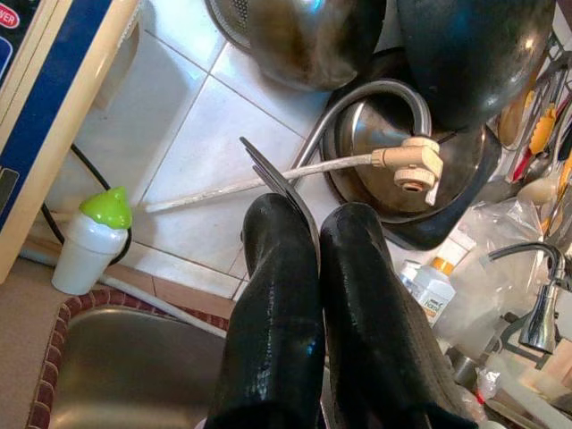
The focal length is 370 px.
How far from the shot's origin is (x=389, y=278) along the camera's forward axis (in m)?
0.068

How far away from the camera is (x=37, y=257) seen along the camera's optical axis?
0.372 meters

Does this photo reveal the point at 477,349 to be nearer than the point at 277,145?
No

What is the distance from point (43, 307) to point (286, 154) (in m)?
0.352

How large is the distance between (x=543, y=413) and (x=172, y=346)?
0.762 m

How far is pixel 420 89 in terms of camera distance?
437mm

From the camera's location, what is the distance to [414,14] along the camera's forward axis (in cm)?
38.7

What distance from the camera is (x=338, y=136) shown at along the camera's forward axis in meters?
0.530

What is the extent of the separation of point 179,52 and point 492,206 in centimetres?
65.8

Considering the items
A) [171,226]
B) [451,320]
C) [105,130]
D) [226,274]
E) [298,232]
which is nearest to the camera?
[298,232]

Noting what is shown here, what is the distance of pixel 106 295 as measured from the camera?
0.396 metres

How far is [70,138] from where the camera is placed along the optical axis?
10.61 inches

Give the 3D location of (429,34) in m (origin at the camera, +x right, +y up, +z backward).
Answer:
(0.157, 0.200, -0.393)

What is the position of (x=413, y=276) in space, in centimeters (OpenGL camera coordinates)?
(21.9, -10.5, -62.5)

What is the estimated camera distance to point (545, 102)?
0.716 m

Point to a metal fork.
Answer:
(268, 171)

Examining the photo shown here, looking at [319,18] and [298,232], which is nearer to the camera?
[298,232]

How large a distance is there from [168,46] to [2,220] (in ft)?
0.877
